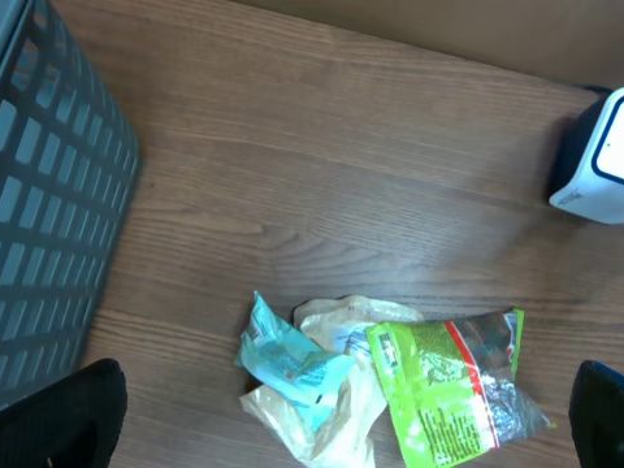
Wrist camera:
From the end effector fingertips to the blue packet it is twenty-nine centimetres.
